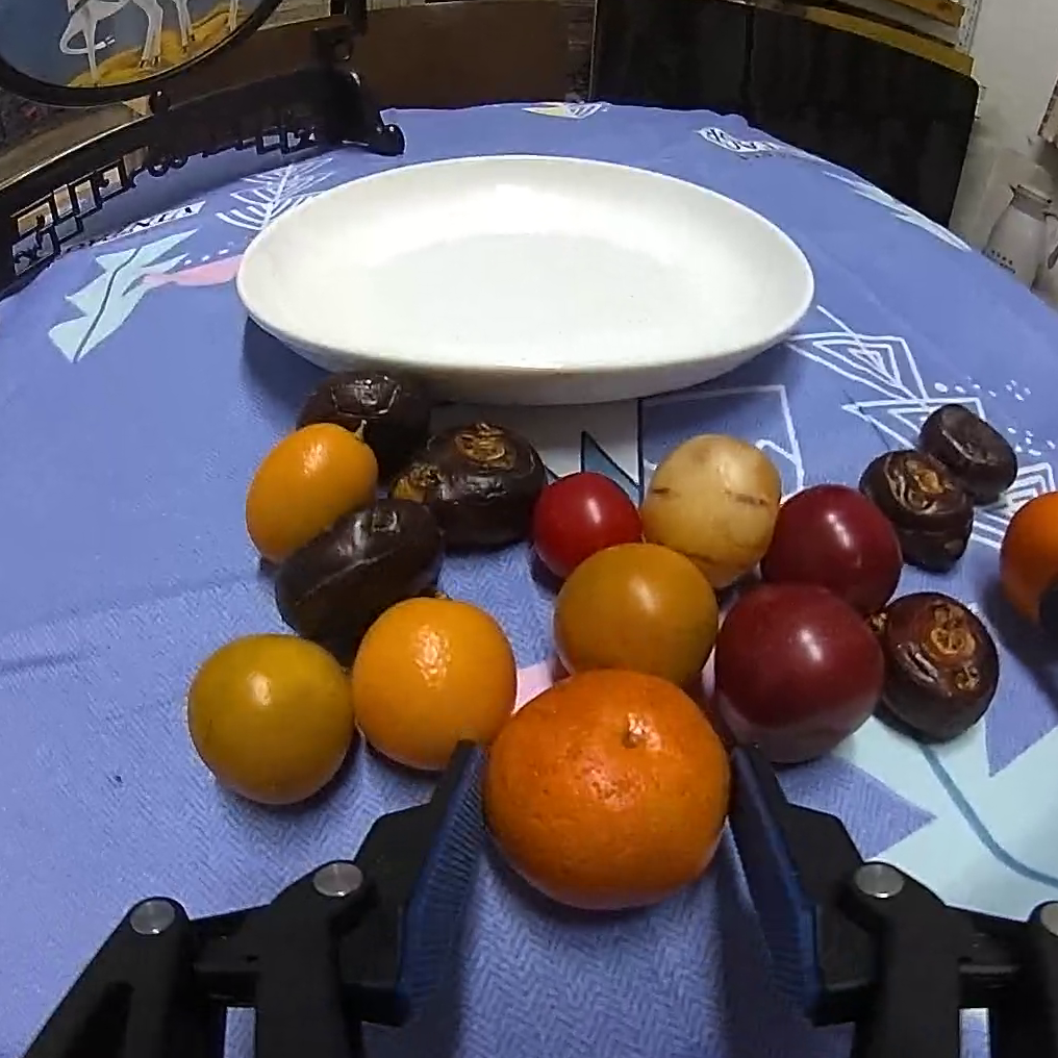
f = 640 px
The large orange at pixel (609, 773) is approximately 42 millimetres in width.
Measured from the camera, the large orange at pixel (609, 773) is 100 millimetres away.
Of the pair the white plate and the yellow fruit at pixel (268, 707), the one farther out is the white plate.
